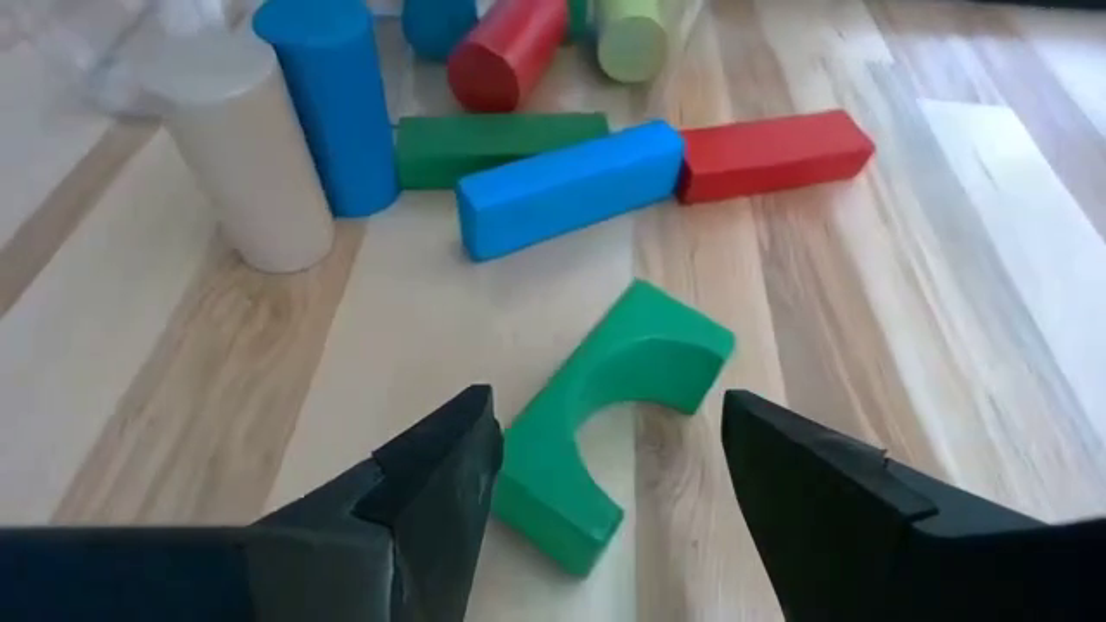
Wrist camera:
Input: What's the depth to the blue cylinder at 317,31? I need it in centimetres. Reply in plain English.
Output: Roughly 14.3 centimeters from the viewpoint.
Input: How far into the scene is the blue bar at 531,199, counting from the camera? I need it in centimetres. Reply in plain English.
Output: Roughly 16.8 centimeters.
Input: Before I pick it up, is the tan cylinder at 213,69 wider than 1 centimeter? Answer yes or no.
Output: yes
Input: The blue bar at 531,199 length? I need it in centimetres. Reply in plain English.
Output: Roughly 7.6 centimeters.
Input: open gripper how much for the blue bar at 531,199? I need it in centimetres. Reply in plain English.
Output: That'd be about 2.5 centimeters.
Input: What gripper opening do I need for the red bar at 788,152? I need it in centimetres. Reply in plain English.
Output: I'd say 2.6 centimeters.
